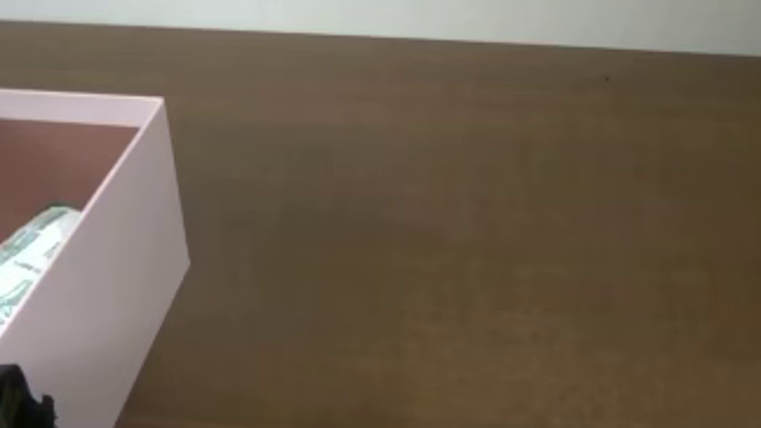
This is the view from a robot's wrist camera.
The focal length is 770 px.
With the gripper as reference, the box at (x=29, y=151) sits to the left.
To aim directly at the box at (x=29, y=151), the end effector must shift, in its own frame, down.
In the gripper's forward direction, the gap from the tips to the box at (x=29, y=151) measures 23 cm.
